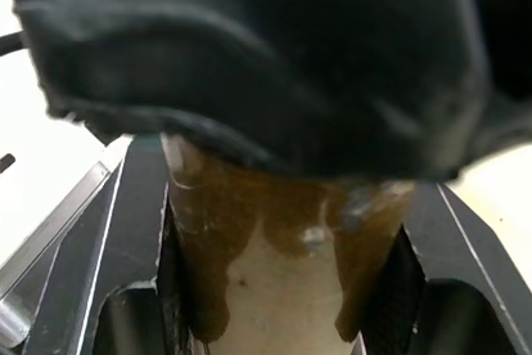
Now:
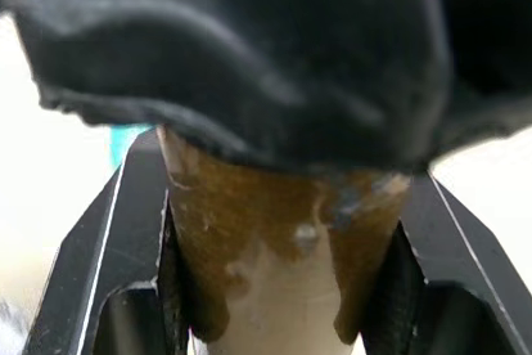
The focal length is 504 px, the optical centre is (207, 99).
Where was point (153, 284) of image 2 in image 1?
on the gripper
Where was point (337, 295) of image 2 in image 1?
on the gripper
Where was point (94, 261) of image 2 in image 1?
on the gripper
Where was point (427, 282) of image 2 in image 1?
on the gripper
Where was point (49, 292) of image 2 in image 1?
on the gripper
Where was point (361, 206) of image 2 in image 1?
on the gripper
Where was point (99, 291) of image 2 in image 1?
on the gripper
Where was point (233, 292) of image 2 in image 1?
on the gripper
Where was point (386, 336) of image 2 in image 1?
on the gripper
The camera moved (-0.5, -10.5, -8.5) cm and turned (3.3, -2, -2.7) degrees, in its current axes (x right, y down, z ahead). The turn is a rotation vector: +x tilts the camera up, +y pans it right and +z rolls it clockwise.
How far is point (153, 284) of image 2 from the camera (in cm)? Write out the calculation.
Same point in image 1: it moves with the camera, so can't triangulate
Depth by eye ≈ 5.5 cm
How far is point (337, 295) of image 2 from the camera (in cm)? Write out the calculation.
Same point in image 1: it moves with the camera, so can't triangulate
Depth by eye ≈ 6.1 cm
